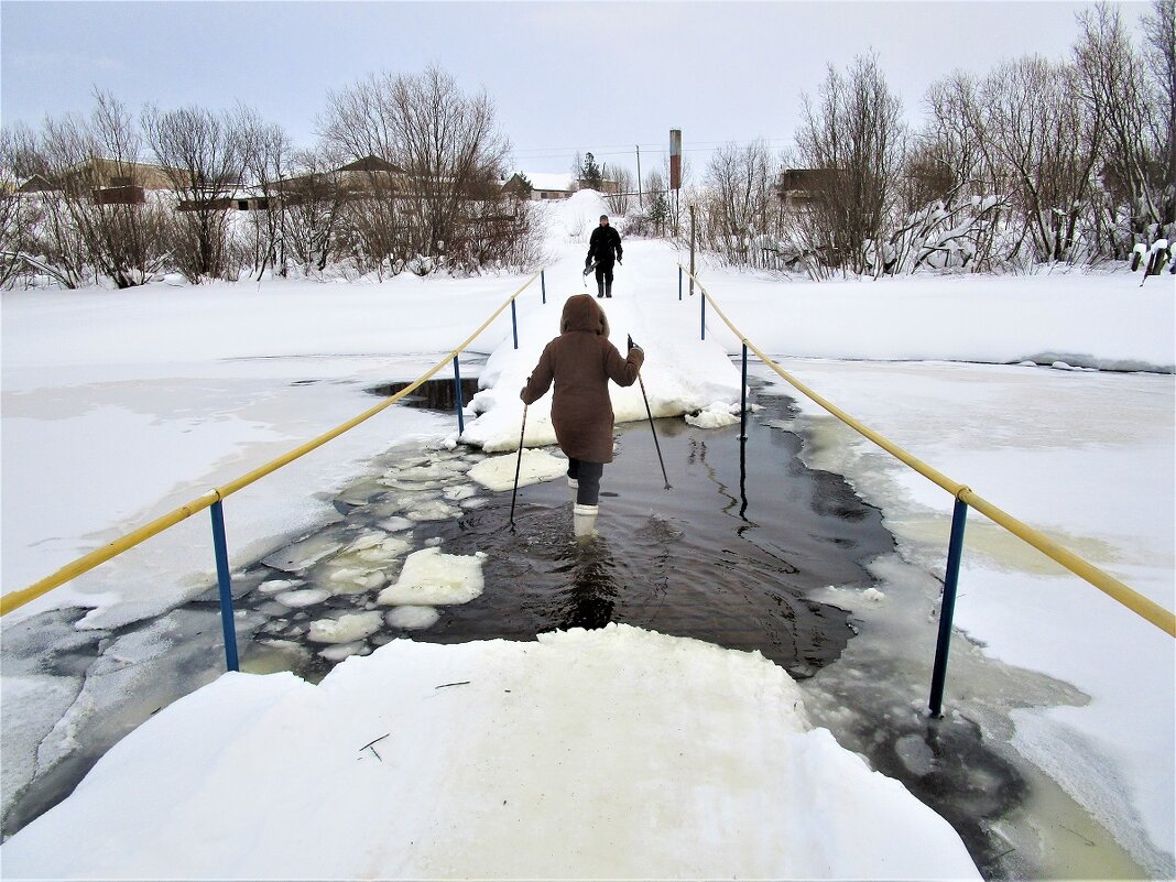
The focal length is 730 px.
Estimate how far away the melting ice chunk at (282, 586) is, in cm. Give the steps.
Endpoints: (257, 589), (302, 582)
Physical size ≈ 29.1 cm
Apparent size = √((302 − 257)² + (589 − 582)²) = 46 px
Distance = focal length × physical size ÷ apparent size = 730 × 29.1 ÷ 46 = 461.8 cm
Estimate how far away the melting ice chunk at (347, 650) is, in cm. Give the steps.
Endpoints: (319, 656), (368, 647)
Physical size ≈ 26.8 cm
Apparent size = √((368 − 319)² + (656 − 647)²) = 50 px
Distance = focal length × physical size ÷ apparent size = 730 × 26.8 ÷ 50 = 391.3 cm
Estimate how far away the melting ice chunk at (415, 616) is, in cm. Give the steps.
Endpoints: (385, 618), (439, 618)
Physical size ≈ 31.1 cm
Apparent size = 439 − 385 = 54 px
Distance = focal length × physical size ÷ apparent size = 730 × 31.1 ÷ 54 = 420.4 cm
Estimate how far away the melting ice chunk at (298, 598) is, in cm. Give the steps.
Endpoints: (276, 601), (329, 594)
Physical size ≈ 33.3 cm
Apparent size = √((329 − 276)² + (601 − 594)²) = 53 px
Distance = focal length × physical size ÷ apparent size = 730 × 33.3 ÷ 53 = 458.7 cm
